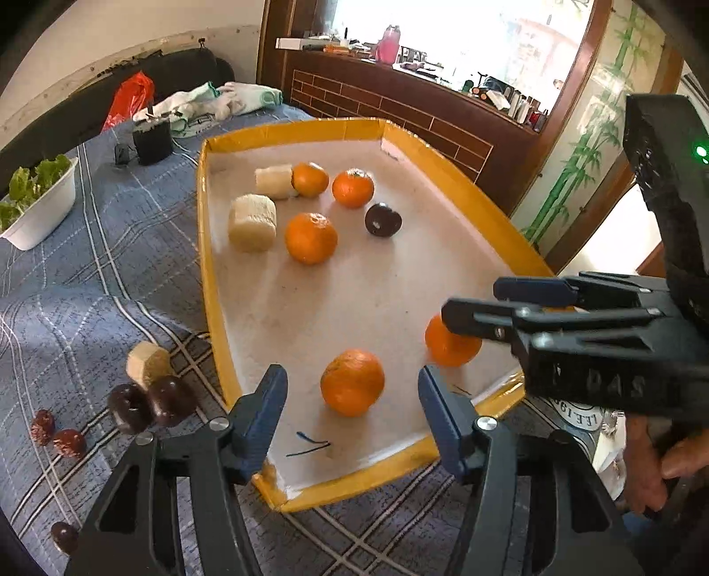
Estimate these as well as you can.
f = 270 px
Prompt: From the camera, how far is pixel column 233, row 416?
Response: Around 7.9 centimetres

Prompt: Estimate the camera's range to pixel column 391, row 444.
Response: Around 13.5 centimetres

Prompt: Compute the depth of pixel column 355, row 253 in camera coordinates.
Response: Around 20.8 centimetres

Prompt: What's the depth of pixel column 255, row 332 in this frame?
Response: Around 15.9 centimetres

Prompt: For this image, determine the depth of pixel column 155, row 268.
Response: Around 17.4 centimetres

